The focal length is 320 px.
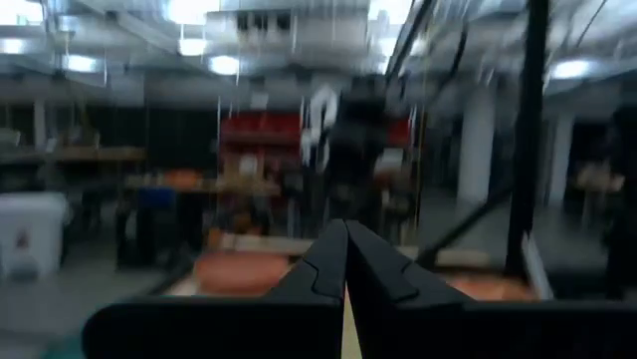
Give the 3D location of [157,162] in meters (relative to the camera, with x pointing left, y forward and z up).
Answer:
(2.302, 4.529, 0.300)

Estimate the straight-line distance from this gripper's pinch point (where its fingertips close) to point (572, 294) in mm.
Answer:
868

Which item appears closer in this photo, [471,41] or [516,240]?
[516,240]

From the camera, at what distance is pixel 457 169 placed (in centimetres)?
510.1

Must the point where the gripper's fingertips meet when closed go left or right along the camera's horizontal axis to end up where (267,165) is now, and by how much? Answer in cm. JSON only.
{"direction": "left", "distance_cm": 54.0}

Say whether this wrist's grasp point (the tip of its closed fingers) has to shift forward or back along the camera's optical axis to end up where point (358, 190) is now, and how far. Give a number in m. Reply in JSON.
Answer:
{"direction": "forward", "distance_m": 0.303}

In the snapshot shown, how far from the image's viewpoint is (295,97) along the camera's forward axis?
4.692 m

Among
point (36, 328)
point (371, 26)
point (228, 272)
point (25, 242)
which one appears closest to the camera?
point (228, 272)

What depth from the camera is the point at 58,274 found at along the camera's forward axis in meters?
2.874

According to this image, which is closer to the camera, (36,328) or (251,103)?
(36,328)

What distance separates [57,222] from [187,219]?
110.6 cm

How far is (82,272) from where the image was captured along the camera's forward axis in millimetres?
2948

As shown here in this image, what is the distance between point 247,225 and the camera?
9.827 ft

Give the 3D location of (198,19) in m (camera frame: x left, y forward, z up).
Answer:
(1.630, 4.260, 2.178)

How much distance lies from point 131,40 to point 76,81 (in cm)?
91.2

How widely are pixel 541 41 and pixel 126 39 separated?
16.425 feet

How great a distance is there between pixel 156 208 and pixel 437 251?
122.84 inches

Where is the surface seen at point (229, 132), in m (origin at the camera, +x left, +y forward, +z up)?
(1.225, 4.316, 0.684)

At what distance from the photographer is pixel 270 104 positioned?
468.5cm

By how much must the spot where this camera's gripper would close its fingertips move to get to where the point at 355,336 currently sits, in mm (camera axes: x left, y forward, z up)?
(-44, 392, -220)

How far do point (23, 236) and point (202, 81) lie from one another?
2.757 metres

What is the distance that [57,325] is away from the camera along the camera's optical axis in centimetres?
209.4

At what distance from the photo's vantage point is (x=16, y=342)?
191.3 centimetres

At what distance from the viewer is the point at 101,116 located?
4.375m

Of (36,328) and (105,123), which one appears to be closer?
(36,328)

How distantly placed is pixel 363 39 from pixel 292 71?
3.571 feet

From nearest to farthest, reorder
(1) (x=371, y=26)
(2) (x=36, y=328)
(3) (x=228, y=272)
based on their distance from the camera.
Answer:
(3) (x=228, y=272)
(2) (x=36, y=328)
(1) (x=371, y=26)
